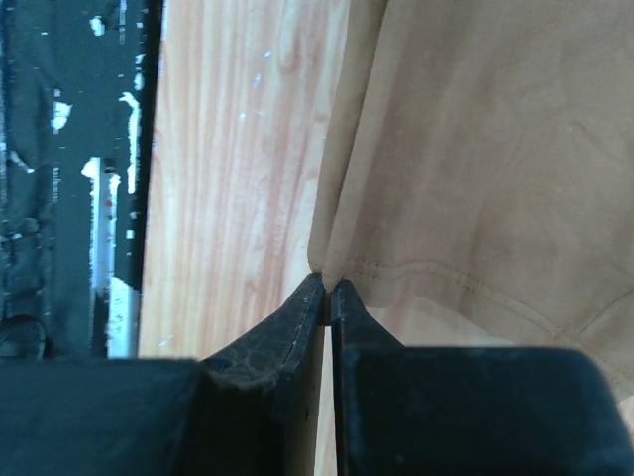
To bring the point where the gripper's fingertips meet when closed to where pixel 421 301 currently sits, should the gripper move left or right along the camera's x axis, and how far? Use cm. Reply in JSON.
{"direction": "right", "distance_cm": 4.3}

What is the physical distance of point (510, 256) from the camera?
0.179 metres

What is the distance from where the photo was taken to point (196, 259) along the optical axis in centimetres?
20.9

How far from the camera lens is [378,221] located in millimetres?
174

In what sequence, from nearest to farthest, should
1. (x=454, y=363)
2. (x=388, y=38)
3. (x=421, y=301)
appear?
(x=454, y=363), (x=388, y=38), (x=421, y=301)

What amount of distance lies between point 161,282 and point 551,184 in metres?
0.184

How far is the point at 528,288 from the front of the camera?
0.181 m

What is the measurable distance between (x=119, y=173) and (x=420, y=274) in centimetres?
14.7

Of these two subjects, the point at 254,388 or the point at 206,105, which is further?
the point at 206,105

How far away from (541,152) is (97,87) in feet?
0.642

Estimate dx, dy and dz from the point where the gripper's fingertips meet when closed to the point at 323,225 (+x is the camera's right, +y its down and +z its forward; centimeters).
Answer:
(-0.1, -2.2, 2.1)

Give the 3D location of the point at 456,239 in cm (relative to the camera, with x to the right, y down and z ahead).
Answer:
(6.0, 0.1, 18.0)

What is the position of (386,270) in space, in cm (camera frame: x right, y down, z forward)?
(3.0, 1.4, 17.7)

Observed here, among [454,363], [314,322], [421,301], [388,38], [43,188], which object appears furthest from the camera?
[43,188]

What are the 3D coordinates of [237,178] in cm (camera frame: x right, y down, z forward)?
(-3.6, -2.7, 19.6)

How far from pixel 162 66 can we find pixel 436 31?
0.384 ft

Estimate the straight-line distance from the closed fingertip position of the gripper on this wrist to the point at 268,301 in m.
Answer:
0.066

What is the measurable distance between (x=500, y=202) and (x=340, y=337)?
0.117 m

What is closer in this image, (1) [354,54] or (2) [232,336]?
(1) [354,54]

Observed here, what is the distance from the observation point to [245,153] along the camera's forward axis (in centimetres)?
19.3

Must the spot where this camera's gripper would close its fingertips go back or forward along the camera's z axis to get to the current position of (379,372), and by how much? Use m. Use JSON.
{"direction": "back", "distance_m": 0.117}

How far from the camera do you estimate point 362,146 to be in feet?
0.551

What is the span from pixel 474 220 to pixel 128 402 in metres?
0.169

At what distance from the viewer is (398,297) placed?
0.185 m

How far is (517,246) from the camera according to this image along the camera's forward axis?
0.583 ft

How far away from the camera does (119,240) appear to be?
0.213 meters
